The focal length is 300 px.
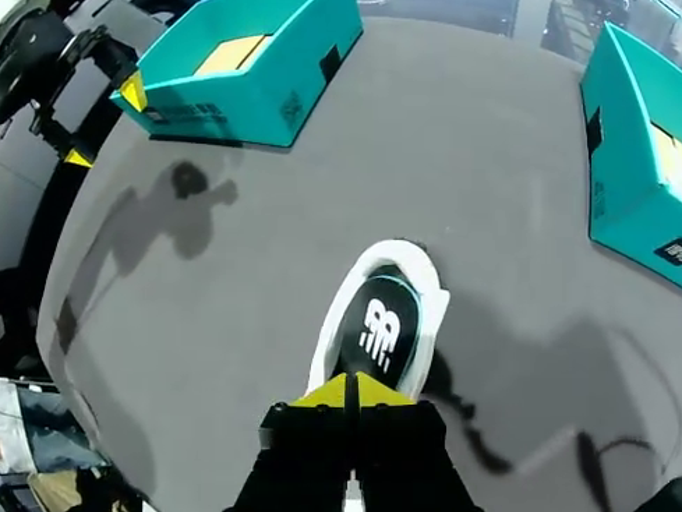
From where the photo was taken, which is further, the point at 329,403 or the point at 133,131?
the point at 133,131

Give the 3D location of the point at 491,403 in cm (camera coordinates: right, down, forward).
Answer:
(14.9, 14.6, 23.9)

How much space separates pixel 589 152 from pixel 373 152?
30.1cm

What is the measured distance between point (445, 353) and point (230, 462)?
28.5 centimetres

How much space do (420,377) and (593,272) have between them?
0.249 m

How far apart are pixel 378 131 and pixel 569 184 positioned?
254 millimetres

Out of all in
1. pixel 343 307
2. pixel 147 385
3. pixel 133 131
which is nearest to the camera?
pixel 343 307

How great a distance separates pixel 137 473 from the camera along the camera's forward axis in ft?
0.969

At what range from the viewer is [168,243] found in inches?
15.32

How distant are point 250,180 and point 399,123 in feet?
0.692

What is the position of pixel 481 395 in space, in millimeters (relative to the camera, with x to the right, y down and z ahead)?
(138, 137, 244)

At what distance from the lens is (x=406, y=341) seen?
0.667 feet

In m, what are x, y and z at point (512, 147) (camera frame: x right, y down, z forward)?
(0.211, -0.138, 0.306)

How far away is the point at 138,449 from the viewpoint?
12.09 inches

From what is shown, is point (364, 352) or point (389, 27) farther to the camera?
point (389, 27)

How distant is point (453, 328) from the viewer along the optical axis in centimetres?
27.1

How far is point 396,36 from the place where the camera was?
40.9 cm

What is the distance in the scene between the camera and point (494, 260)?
0.279 m

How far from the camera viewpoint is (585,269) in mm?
247

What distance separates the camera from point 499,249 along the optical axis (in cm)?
28.0

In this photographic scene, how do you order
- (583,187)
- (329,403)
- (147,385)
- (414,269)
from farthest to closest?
1. (147,385)
2. (583,187)
3. (414,269)
4. (329,403)

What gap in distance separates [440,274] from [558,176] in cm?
20.3

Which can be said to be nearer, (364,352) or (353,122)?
(364,352)
